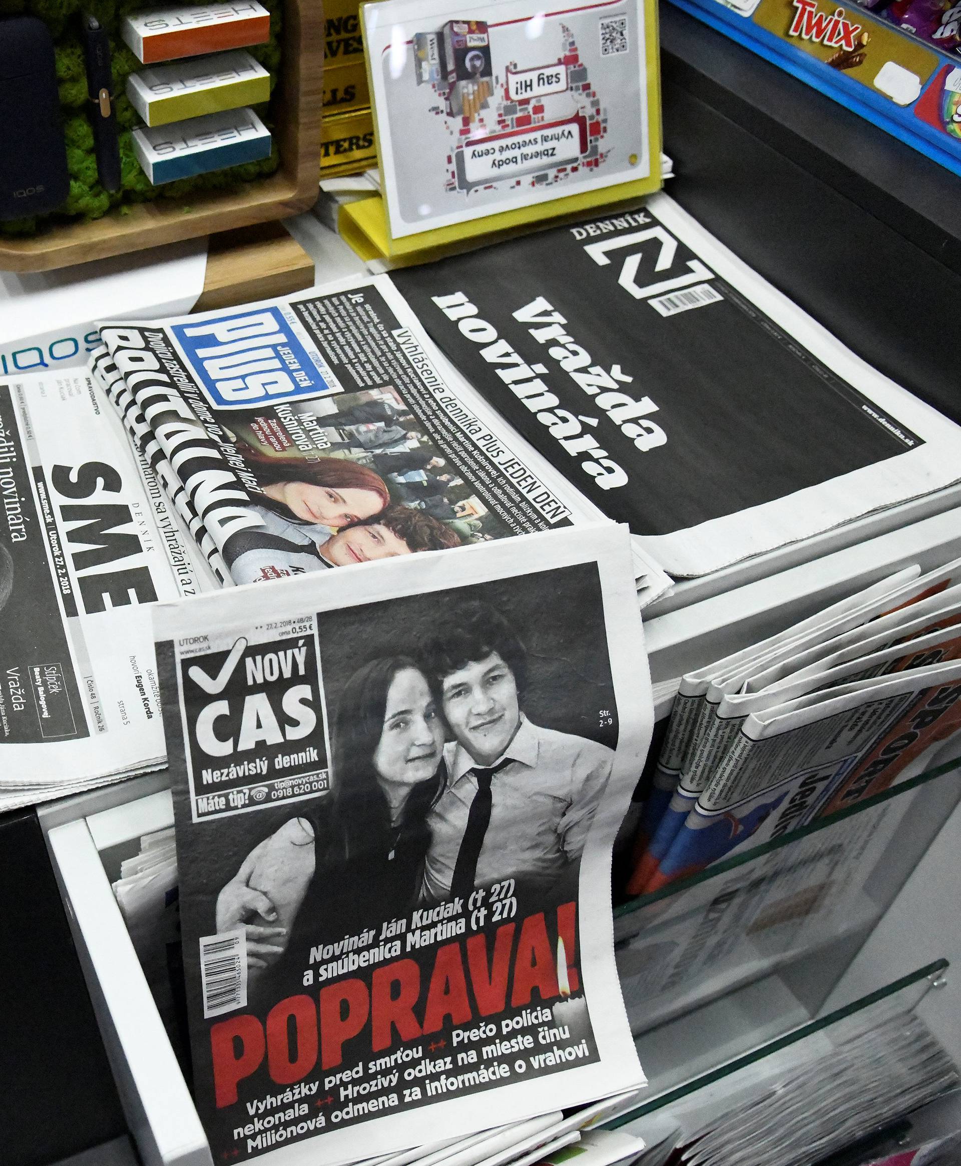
depth reading for the heets cigarette pack located at 198,87 - 36.2 in
the blue heets pack located at 200,145 distance from lens - 37.0 in
the heets cigarette pack located at 198,87 long side - 2.9 in
the blue heets pack located at 200,145 longest dimension - 2.8 in
distance from the blue heets pack located at 200,145 to the heets cigarette pack located at 198,87 - 1.2 in
